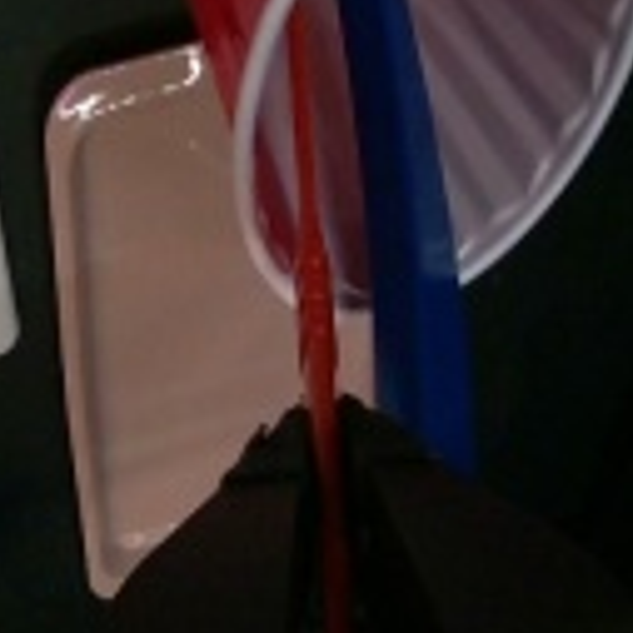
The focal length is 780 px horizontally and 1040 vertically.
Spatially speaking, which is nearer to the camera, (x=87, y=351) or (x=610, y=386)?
(x=87, y=351)

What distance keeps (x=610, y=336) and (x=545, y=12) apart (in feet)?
0.976

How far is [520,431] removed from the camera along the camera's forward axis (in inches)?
18.27

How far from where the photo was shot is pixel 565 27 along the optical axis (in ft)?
0.573

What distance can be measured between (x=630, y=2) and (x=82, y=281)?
0.658 ft

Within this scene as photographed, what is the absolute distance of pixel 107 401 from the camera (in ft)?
1.058

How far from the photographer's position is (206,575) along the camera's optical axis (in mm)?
87

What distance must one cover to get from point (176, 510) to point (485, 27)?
0.247 meters

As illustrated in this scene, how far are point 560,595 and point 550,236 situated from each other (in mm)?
318

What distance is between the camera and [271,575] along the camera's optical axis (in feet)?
0.285

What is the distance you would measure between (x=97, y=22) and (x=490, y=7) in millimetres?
121

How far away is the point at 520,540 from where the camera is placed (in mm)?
91

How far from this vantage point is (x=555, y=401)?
46.1 centimetres

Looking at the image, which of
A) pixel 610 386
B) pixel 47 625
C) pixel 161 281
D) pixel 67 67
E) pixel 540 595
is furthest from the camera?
pixel 610 386

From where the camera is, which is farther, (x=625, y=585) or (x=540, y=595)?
(x=625, y=585)

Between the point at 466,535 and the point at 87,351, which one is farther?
the point at 87,351

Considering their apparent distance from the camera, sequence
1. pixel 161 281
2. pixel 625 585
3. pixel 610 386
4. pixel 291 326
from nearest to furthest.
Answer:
pixel 161 281 < pixel 291 326 < pixel 610 386 < pixel 625 585

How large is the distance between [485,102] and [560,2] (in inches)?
1.08

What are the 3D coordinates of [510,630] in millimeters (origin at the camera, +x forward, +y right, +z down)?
(76, 19, 23)

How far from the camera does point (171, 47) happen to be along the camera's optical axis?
0.253 metres

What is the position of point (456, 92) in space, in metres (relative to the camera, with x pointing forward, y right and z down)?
(0.204, 0.036, -0.043)

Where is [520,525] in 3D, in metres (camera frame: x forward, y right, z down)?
(0.094, 0.025, 0.019)

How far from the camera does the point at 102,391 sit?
0.319 metres
